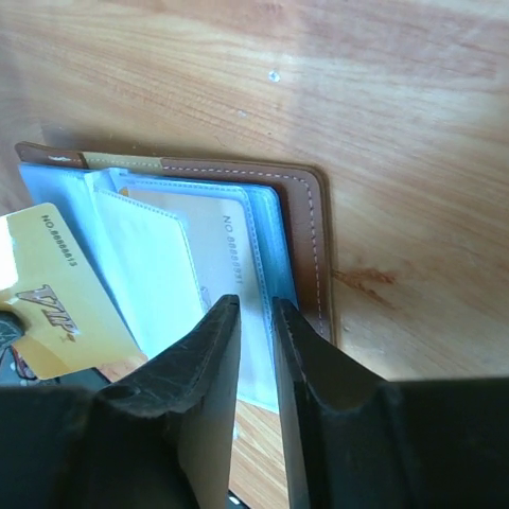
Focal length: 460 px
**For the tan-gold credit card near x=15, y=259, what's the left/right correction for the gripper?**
9.8 centimetres to the left

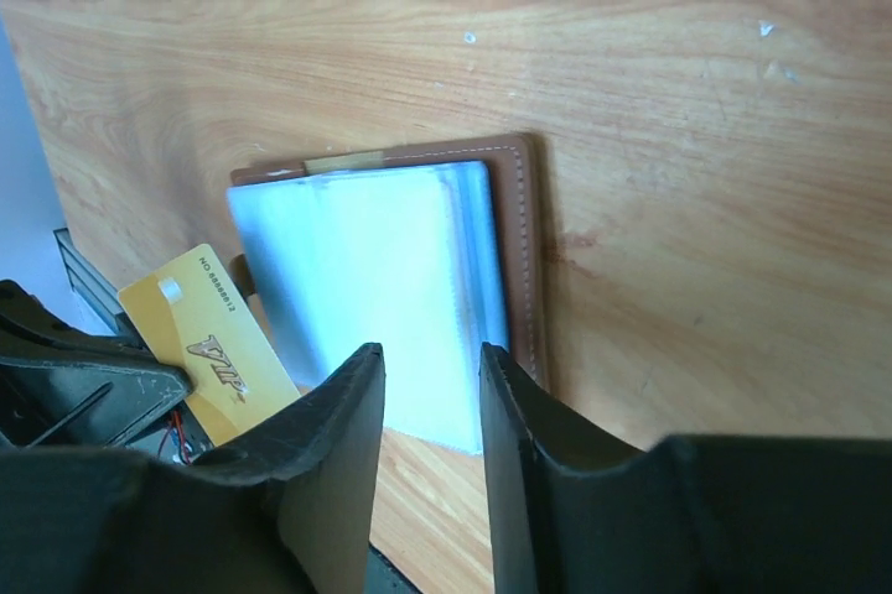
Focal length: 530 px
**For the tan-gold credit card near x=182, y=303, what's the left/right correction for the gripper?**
9.8 centimetres to the left

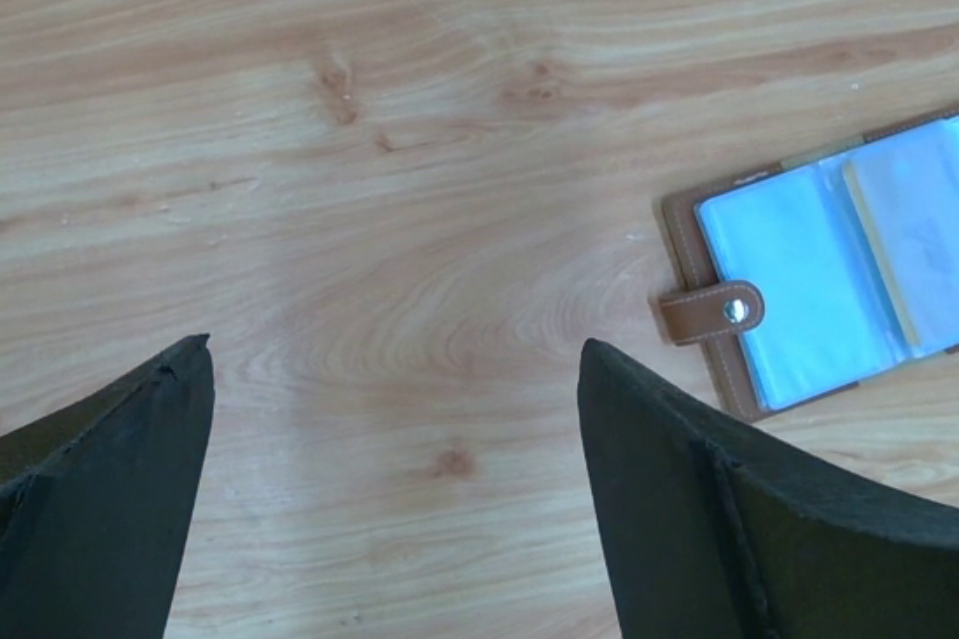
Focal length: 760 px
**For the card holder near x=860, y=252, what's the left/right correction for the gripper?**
20.0 centimetres to the right

